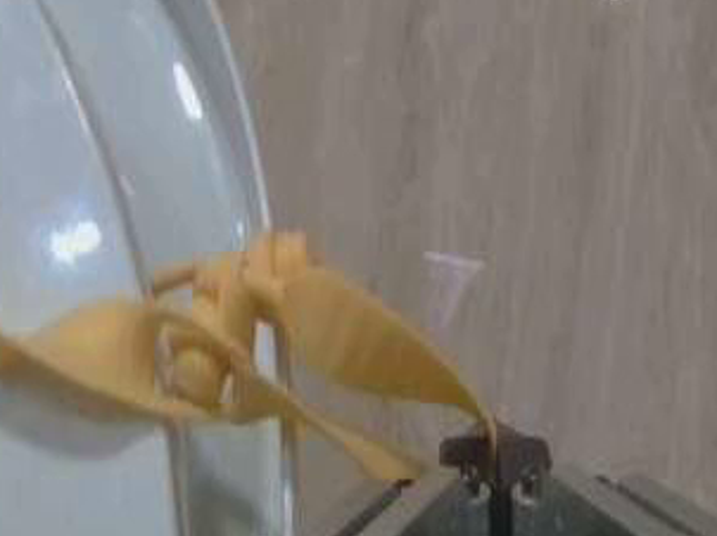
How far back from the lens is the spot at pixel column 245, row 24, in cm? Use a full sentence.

The spot at pixel column 245, row 24 appears at a camera distance of 49.2 cm.

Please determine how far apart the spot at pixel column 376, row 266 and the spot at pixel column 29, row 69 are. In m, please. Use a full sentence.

A straight line from the spot at pixel column 376, row 266 to the spot at pixel column 29, row 69 would be 0.290 m long.

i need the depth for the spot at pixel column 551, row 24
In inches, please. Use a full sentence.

Relative to the camera, the spot at pixel column 551, row 24 sits at a depth of 18.9 in.

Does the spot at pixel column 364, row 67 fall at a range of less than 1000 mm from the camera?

yep

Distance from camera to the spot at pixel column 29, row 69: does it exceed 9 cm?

yep

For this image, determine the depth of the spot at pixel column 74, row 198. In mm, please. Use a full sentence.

The spot at pixel column 74, row 198 is at a depth of 188 mm.

